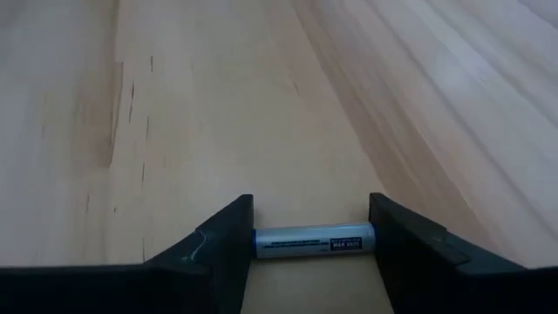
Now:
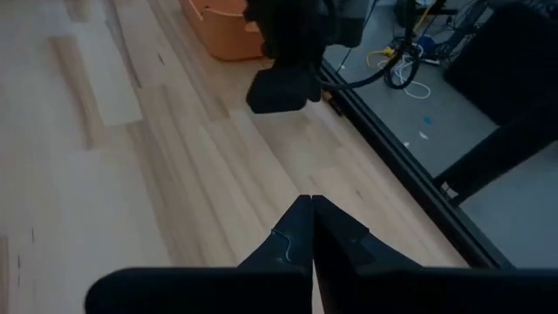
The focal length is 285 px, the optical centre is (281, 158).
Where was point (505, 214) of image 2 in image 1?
out of view
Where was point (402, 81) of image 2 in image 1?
out of view
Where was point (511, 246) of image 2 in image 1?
out of view
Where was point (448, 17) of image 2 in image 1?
out of view
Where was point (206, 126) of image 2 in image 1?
out of view
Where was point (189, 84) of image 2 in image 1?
out of view
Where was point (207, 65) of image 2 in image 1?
out of view
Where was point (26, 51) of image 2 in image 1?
out of view
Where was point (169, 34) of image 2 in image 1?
out of view
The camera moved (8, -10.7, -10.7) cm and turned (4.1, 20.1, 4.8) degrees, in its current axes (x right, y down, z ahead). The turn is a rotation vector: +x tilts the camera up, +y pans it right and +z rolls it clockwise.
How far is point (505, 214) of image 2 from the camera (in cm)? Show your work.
Same point in image 1: out of view, so can't triangulate
Depth by eye: about 149.5 cm
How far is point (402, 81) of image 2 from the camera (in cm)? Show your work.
Same point in image 1: out of view, so can't triangulate
Depth by eye: about 190.9 cm
